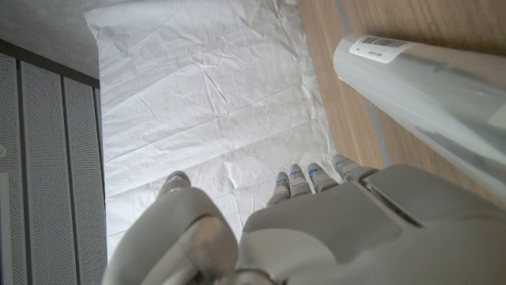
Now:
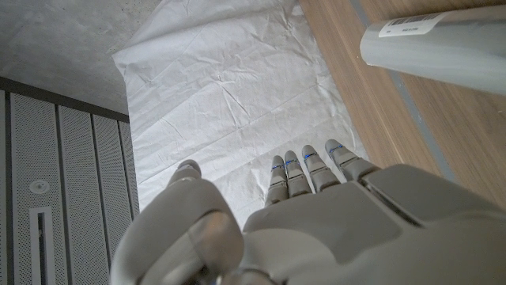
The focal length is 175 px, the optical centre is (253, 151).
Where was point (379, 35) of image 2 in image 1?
[350, 50]
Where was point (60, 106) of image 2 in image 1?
[23, 62]
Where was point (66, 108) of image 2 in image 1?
[30, 66]
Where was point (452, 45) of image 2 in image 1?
[408, 84]
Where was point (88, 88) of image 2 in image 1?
[58, 46]
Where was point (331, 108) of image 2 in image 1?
[311, 111]
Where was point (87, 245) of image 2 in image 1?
[50, 217]
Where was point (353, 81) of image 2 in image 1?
[333, 87]
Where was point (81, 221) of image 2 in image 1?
[45, 191]
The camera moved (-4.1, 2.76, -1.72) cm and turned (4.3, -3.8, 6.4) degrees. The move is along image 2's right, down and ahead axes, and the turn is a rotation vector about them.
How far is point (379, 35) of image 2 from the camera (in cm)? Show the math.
Match in image 1: (350, 50)
Lens distortion: small, but non-square pixels can throw off triangulation
Depth by eye ≈ 19.7 cm
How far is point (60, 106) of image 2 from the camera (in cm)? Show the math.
Match in image 1: (23, 62)
Lens distortion: small, but non-square pixels can throw off triangulation
Depth by eye ≈ 120.8 cm
